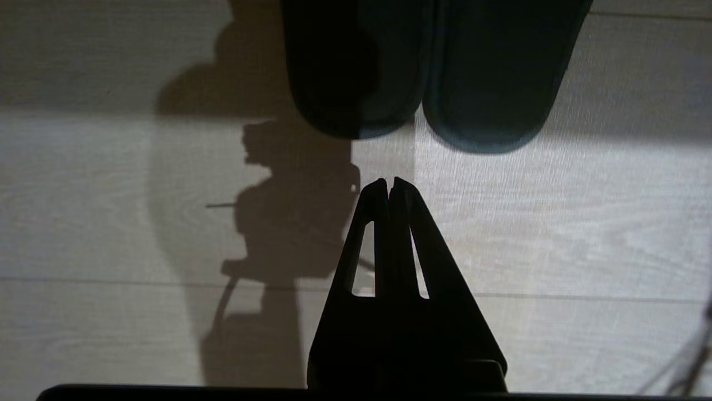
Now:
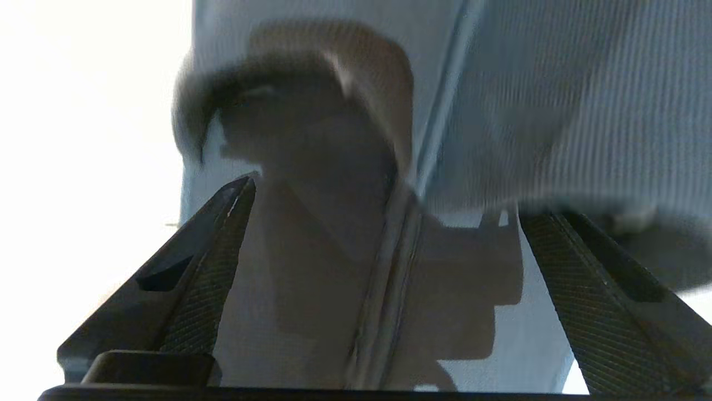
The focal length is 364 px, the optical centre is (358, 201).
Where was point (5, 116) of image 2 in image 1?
out of view
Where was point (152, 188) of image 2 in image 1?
out of view
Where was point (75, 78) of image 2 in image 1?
out of view
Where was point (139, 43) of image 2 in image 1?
out of view
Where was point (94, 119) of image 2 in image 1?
out of view
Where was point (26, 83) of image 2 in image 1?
out of view
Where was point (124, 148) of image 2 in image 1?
out of view
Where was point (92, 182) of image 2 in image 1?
out of view
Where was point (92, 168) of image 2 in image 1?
out of view
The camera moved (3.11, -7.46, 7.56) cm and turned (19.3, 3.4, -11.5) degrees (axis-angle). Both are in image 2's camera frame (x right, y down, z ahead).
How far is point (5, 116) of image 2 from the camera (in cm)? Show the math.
Same point in image 1: out of view, so can't triangulate
Estimated depth ~ 15.4 cm
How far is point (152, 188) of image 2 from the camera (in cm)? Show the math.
Same point in image 1: out of view, so can't triangulate
Estimated depth ~ 15.5 cm
